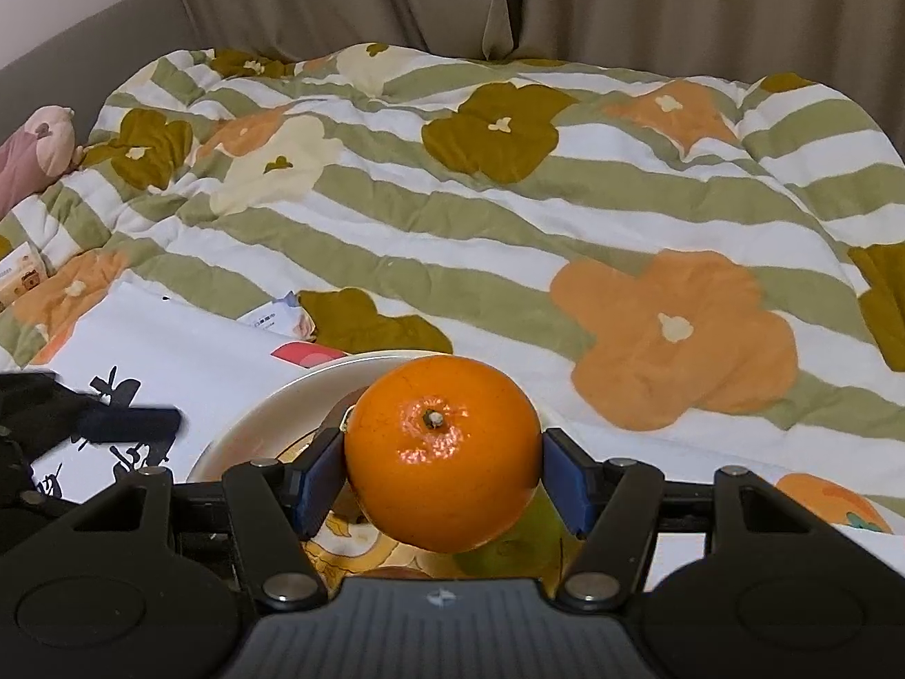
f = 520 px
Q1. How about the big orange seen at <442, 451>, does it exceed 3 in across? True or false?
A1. false

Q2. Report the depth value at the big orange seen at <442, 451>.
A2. approximately 4.6 in

